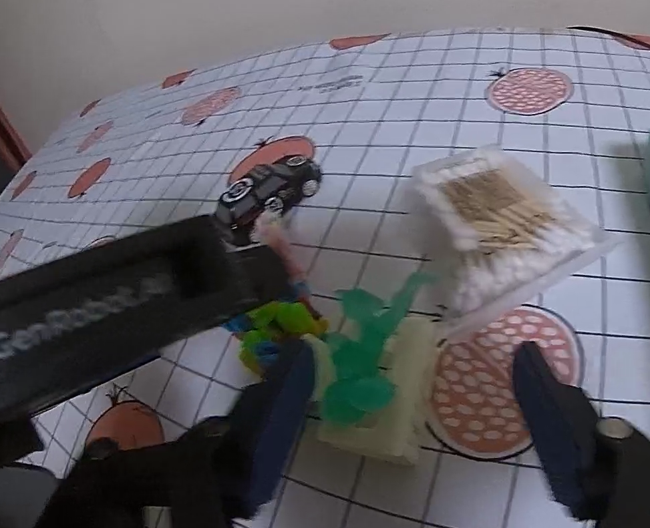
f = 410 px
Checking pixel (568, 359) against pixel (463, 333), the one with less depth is pixel (568, 359).
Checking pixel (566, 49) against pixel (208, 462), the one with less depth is pixel (208, 462).
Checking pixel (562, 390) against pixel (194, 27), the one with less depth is pixel (562, 390).
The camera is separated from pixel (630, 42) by 24 cm.
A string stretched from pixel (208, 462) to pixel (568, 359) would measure 13 cm.
